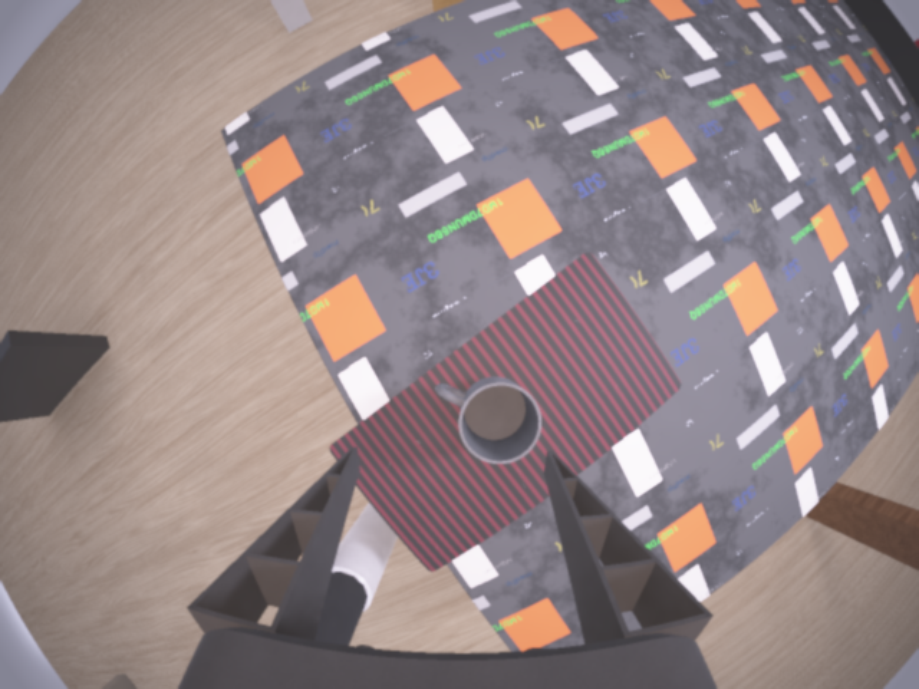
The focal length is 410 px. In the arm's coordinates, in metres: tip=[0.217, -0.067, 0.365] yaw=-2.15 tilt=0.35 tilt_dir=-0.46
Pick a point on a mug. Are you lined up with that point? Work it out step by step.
Mug: pixel (496, 418)
Where the gripper would land: (465, 389)
Error right in the image ≈ 0.041 m
Error up in the image ≈ -0.038 m
Image right, in the arm's axes = (cos(yaw), sin(yaw)) = (cos(-2.15), sin(-2.15)) = (-0.547, -0.837)
Image up, in the arm's axes = (-sin(yaw), cos(yaw)) = (0.837, -0.547)
Move = error right × image right + error up × image up = 0.041 × (-0.547, -0.837) + (-0.038) × (0.837, -0.547) = (-0.054, -0.014) m
New position = tip + move = (0.217, -0.067) + (-0.054, -0.014) = (0.163, -0.081) m
Distance to move = √((-0.054)² + (-0.014)²) = 0.056 m
Lined up (within 0.02 m)? 0.056 ≥ 0.02, so no
